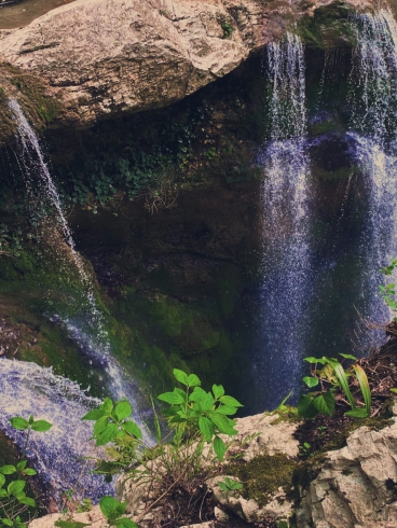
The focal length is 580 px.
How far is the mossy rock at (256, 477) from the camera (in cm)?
307.8
